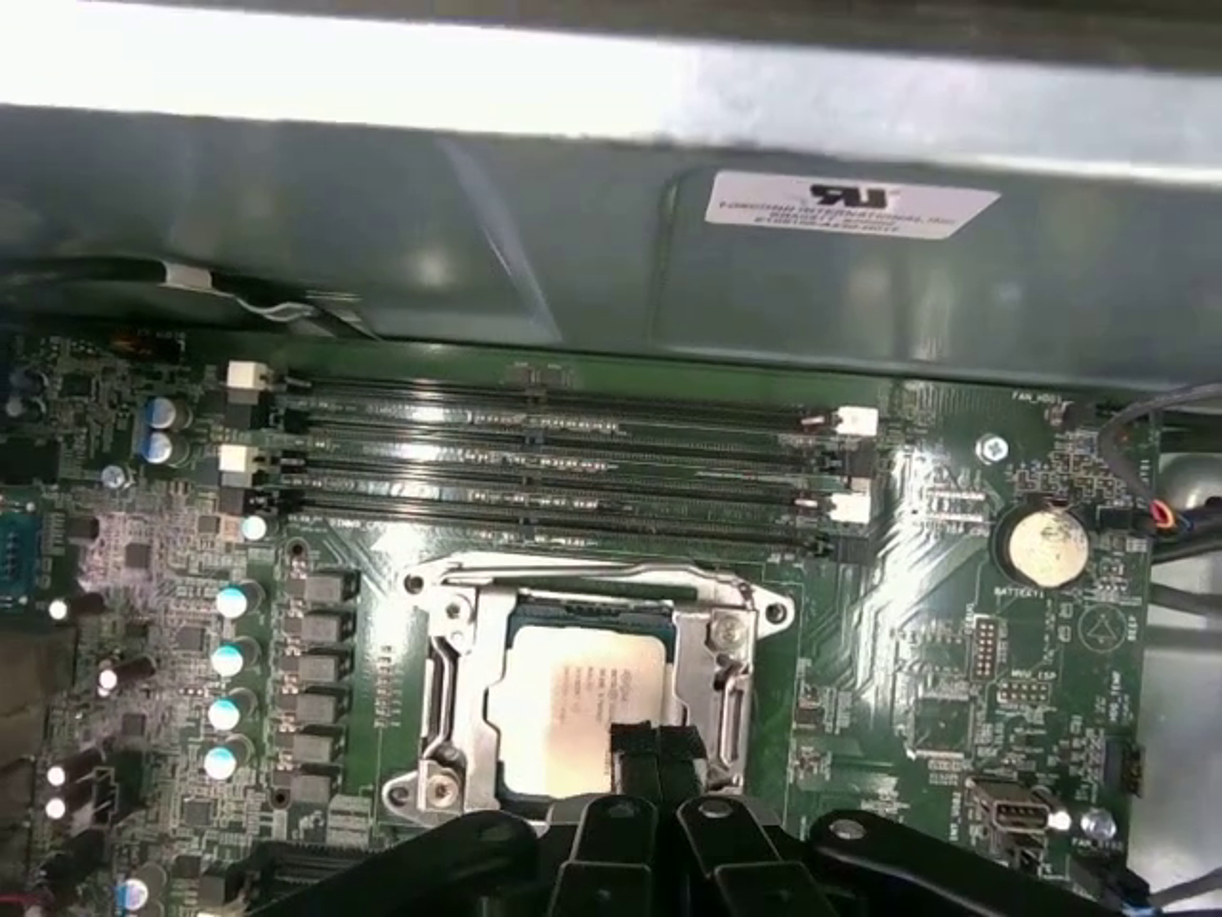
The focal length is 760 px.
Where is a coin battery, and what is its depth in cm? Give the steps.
Position in the image: (1045, 545)
Opposite edges: (1005, 549), (1089, 549)
Span in pixels = 1089 - 1005 = 84 px
Real span ≈ 2.1 cm
Depth = focal length × real span / span in pixels = 760 × 2.1 / 84 = 19.0 cm
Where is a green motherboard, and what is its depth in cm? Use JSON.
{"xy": [917, 652], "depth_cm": 19.7}
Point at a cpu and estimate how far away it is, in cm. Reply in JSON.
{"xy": [564, 698], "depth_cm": 19.1}
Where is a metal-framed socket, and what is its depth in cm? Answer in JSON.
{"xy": [443, 669], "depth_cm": 19.4}
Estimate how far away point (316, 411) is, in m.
0.197
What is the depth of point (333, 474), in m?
0.198
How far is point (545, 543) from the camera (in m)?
0.198
